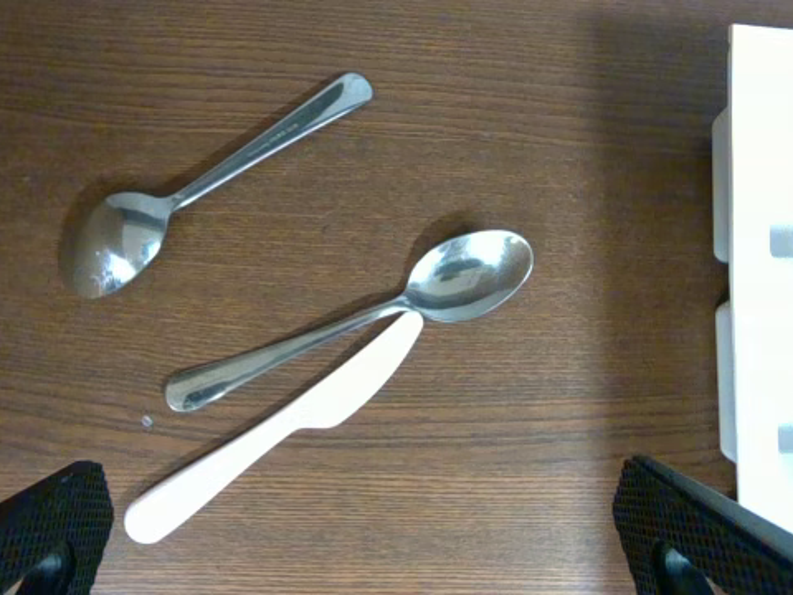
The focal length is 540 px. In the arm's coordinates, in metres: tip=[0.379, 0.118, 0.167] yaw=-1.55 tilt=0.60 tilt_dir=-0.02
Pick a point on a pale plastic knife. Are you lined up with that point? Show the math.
Pale plastic knife: pixel (322, 407)
Going straight down, the gripper lands at: (353, 414)
Offset right in the picture ~ -0.015 m
Offset up in the picture ~ 0.003 m
Picture right, in the arm's axes = (cos(yaw), sin(yaw)) = (cos(-1.55), sin(-1.55)) = (0.021, -1.000)
Picture up, in the arm's axes = (-sin(yaw), cos(yaw)) = (1.000, 0.021)
Move = offset right * picture right + offset up * picture up = -0.015 * (0.021, -1.000) + 0.003 * (1.000, 0.021) = (0.003, 0.015) m
New position = tip + move = (0.379, 0.118) + (0.003, 0.015) = (0.382, 0.133) m
Length of the move = sqrt(0.003**2 + 0.015**2) = 0.015 m
Lined up (within 0.02 m)? 0.015 < 0.02, so yes
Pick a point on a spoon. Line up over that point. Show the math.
Spoon: pixel (470, 273)
Going straight down, the gripper lands at: (353, 414)
Offset right in the picture ~ 0.060 m
Offset up in the picture ~ 0.072 m
Picture right, in the arm's axes = (cos(yaw), sin(yaw)) = (cos(-1.55), sin(-1.55)) = (0.021, -1.000)
Picture up, in the arm's axes = (-sin(yaw), cos(yaw)) = (1.000, 0.021)
Move = offset right * picture right + offset up * picture up = 0.060 * (0.021, -1.000) + 0.072 * (1.000, 0.021) = (0.073, -0.058) m
New position = tip + move = (0.379, 0.118) + (0.073, -0.058) = (0.452, 0.060) m
Length of the move = sqrt(0.073**2 + (-0.058)**2) = 0.093 m
Lined up to begin with (within 0.02 m)? 0.093 >= 0.02, so no
